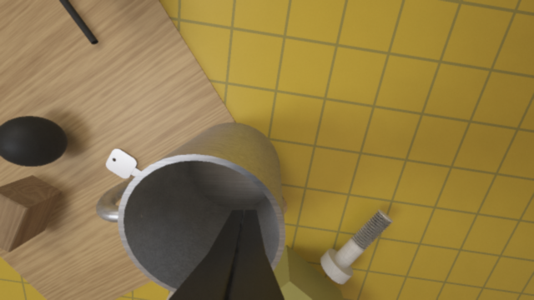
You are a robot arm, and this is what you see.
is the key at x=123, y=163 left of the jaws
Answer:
Yes
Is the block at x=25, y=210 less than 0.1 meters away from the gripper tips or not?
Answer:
No
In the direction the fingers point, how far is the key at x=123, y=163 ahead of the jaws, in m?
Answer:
0.094 meters from the fingertips.
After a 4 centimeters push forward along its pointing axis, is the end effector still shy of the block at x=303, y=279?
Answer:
Yes
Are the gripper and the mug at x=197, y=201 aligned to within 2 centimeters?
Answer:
No
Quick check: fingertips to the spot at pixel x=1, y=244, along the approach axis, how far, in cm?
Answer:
6.8 centimeters in the pointing direction.
